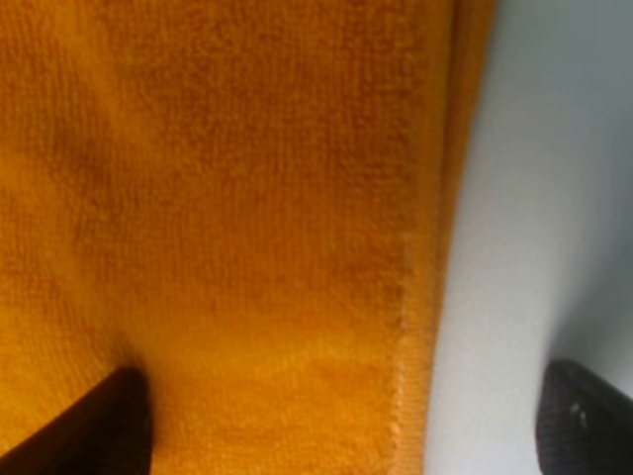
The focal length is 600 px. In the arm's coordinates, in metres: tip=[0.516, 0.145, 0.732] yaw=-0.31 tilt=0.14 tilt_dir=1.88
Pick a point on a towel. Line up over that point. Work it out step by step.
Towel: at (229, 172)
Spot straight below the gripper: (338, 387)
Gap right in the picture ≈ -0.017 m
Gap up in the picture ≈ 0.047 m
Picture right, in the arm's axes = (cos(yaw), sin(yaw)) = (cos(-0.31), sin(-0.31)) = (0.952, -0.305)
Picture up, in the arm's axes = (-sin(yaw), cos(yaw)) = (0.305, 0.952)
Move = gap right × picture right + gap up × picture up = -0.017 × (0.952, -0.305) + 0.047 × (0.305, 0.952) = (-0.002, 0.050) m
New position = tip + move = (0.516, 0.145) + (-0.002, 0.050) = (0.514, 0.195) m
Distance to move = √((-0.002)² + 0.050²) = 0.050 m
Lined up before moving (within 0.02 m)? 0.050 ≥ 0.02, so no
